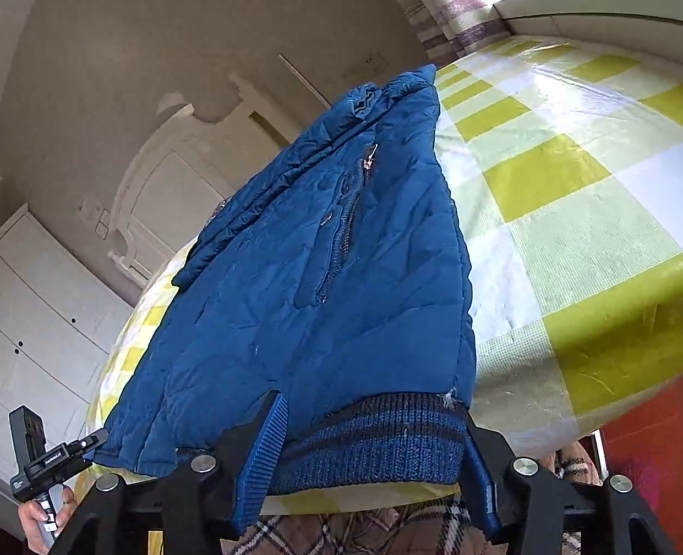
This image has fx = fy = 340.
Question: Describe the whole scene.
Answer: A folded blue quilted garment with a zipped pocket lies on a table covered by a green and white checked tablecloth. Black gripper jaws with blue pads are at the bottom, and a hand holds another black device at the left. Behind the table are a white headboard, white cabinet doors and a plain wall.

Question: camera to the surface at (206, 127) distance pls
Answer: 1.318 meters.

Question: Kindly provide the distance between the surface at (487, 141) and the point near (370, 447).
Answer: 0.195 meters.

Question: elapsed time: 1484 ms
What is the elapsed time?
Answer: 1484 ms

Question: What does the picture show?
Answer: A blue quilted jacket lies on a table with a green and white checked cloth, with black gripper jaws at its ribbed edge.

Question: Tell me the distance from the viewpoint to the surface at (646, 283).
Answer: 0.069 meters.

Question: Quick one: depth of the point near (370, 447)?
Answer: 0.081 meters.

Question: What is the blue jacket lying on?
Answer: a checked tablecloth

